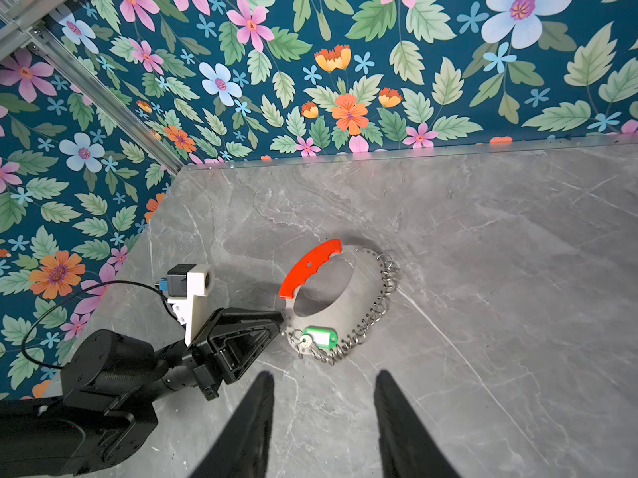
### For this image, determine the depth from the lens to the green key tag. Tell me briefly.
About 15.3 inches.

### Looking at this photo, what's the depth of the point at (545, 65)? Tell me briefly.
Somewhere near 13.7 inches.

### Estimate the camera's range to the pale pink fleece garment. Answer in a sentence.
I don't see a pale pink fleece garment.

